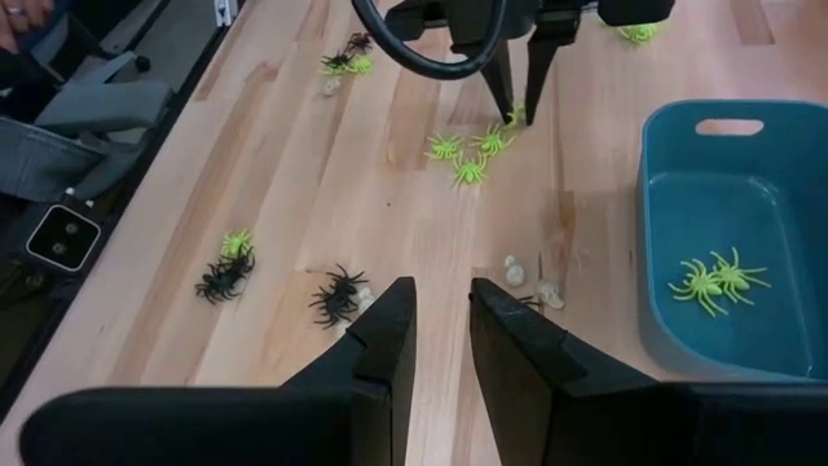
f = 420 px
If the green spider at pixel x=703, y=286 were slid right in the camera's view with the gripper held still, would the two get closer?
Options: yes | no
no
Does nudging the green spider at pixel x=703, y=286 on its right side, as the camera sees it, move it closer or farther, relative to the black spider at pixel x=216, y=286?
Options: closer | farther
closer
